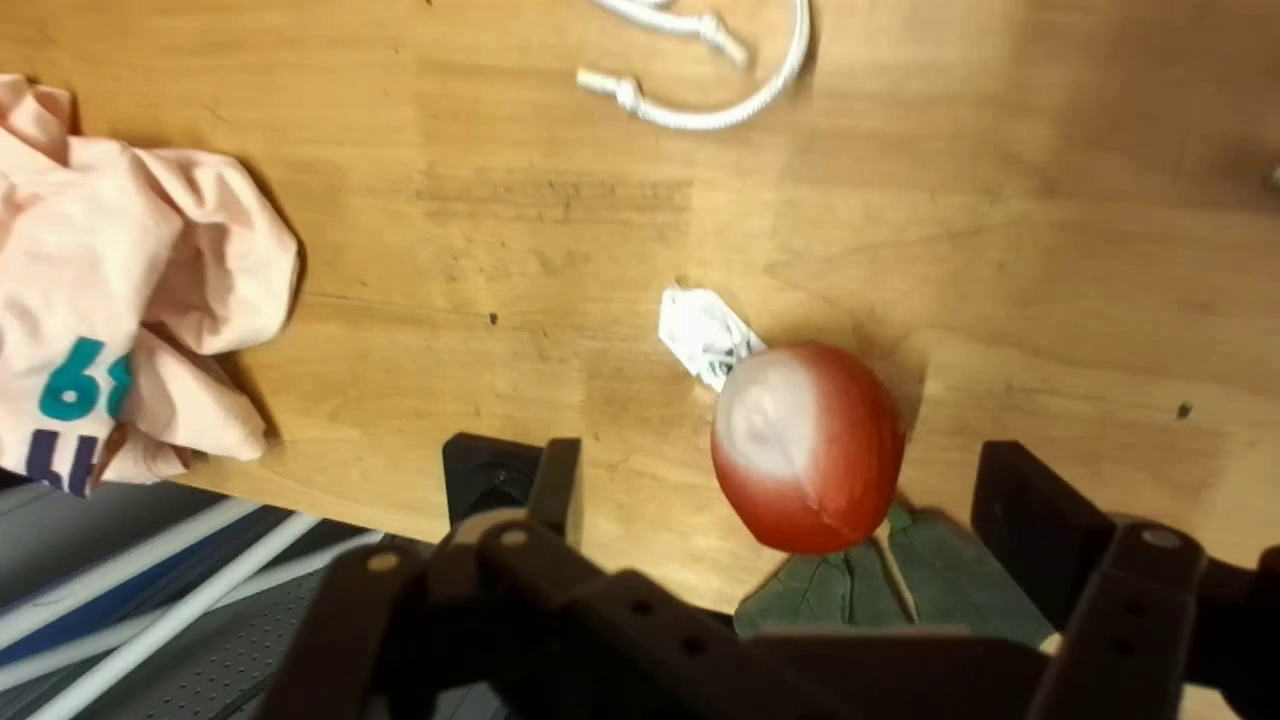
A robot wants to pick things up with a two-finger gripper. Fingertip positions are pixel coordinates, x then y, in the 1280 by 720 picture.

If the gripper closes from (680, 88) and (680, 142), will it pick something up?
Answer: Yes

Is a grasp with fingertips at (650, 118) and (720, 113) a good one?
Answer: No

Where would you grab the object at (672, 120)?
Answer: [[684, 77], [684, 154]]

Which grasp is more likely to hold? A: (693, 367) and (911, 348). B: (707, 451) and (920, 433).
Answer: B

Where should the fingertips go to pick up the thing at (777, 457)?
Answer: [[700, 408], [917, 470]]

